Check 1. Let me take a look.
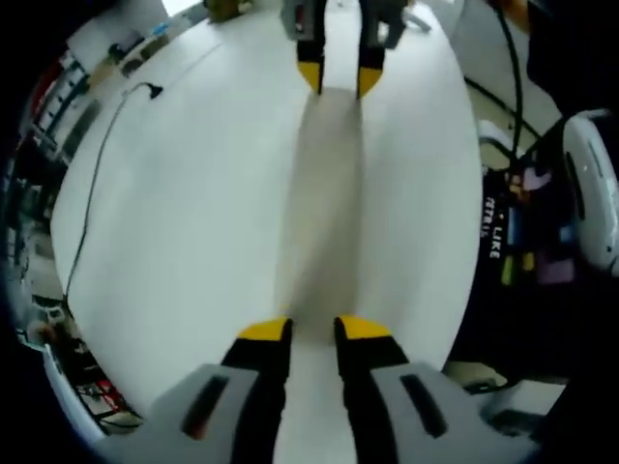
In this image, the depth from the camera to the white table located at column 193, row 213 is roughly 18 cm.
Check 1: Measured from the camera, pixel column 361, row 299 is 15 cm away.
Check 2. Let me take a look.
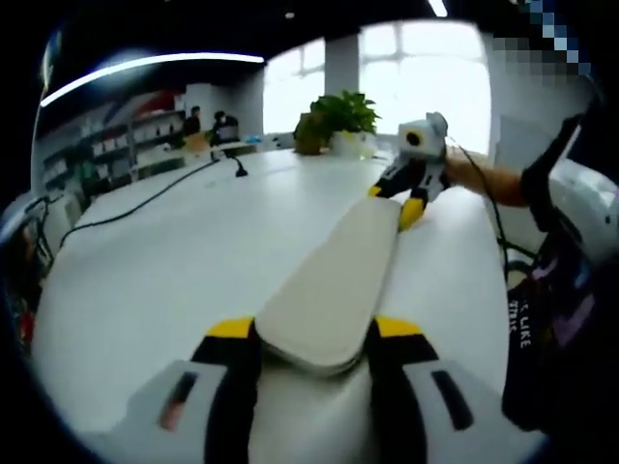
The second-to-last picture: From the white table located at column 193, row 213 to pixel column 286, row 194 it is 10 cm.
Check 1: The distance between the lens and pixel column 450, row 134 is 19 cm.
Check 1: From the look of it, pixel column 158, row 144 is 22 cm from the camera.
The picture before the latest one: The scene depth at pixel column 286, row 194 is 18 cm.
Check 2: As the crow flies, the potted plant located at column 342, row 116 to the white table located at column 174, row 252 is 97 cm.
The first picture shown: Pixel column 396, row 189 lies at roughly 18 cm from the camera.
